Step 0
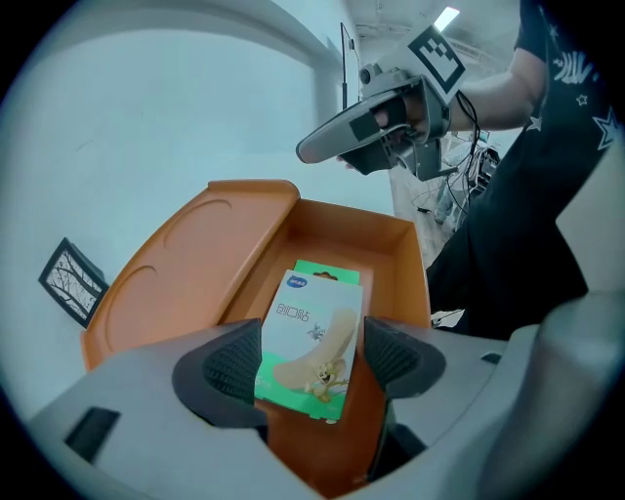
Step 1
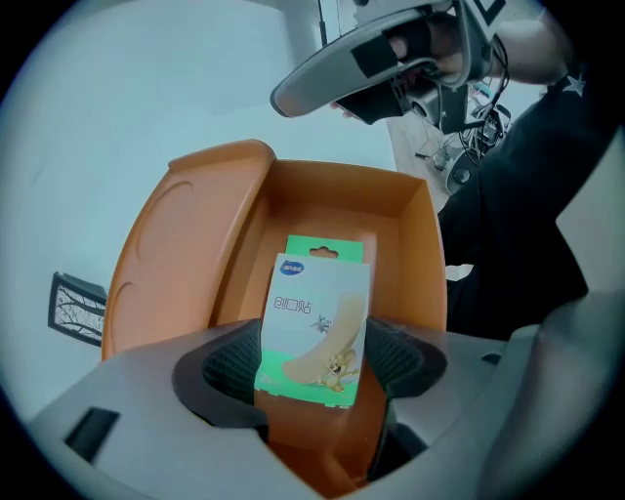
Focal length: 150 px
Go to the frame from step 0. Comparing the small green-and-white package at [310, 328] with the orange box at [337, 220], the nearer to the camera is the small green-and-white package.
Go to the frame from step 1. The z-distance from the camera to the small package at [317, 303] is 0.095 metres.
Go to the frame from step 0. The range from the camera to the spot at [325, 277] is 0.148 metres.
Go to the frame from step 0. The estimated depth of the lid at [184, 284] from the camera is 0.091 metres.
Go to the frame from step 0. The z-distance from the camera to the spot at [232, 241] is 0.118 metres.
